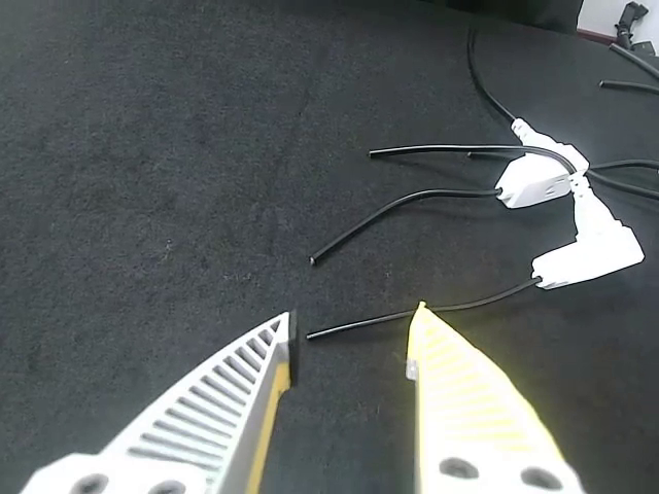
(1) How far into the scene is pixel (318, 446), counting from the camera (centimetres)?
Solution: That's 21.2 cm.
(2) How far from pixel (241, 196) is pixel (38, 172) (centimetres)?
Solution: 11.4 cm
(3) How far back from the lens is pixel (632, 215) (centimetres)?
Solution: The camera is 29.7 cm from pixel (632, 215).
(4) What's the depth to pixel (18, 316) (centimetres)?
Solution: It's roughly 22.6 cm from the lens.
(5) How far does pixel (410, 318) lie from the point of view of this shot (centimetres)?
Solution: It's 24.7 cm away.
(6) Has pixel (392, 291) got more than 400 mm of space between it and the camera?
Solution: no
